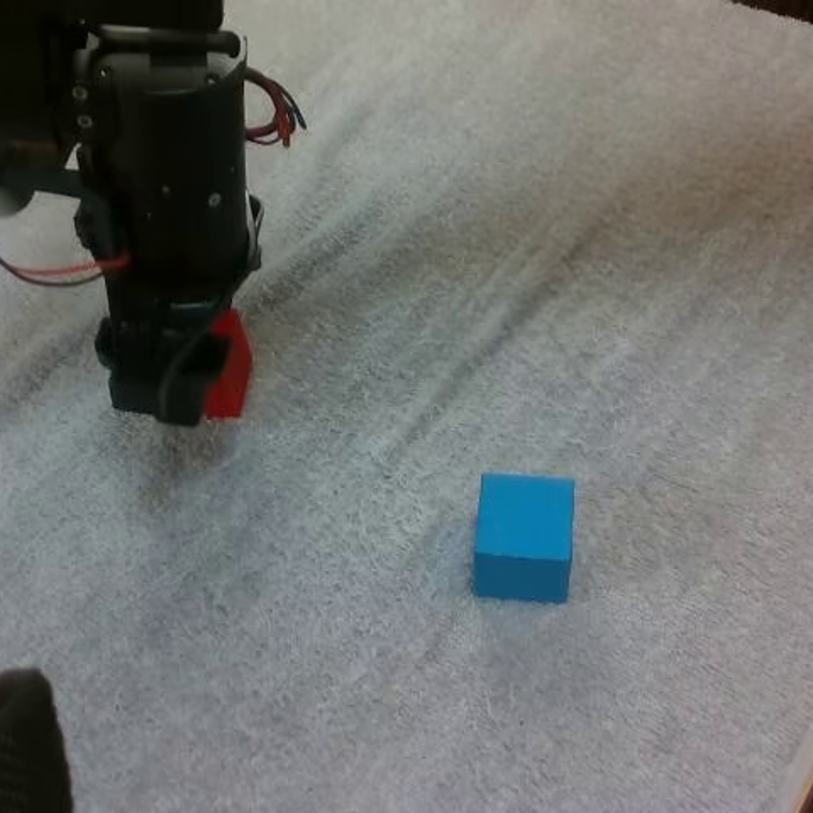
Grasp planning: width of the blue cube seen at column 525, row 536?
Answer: 3.9 cm
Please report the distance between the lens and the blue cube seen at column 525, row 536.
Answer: 42.4 cm
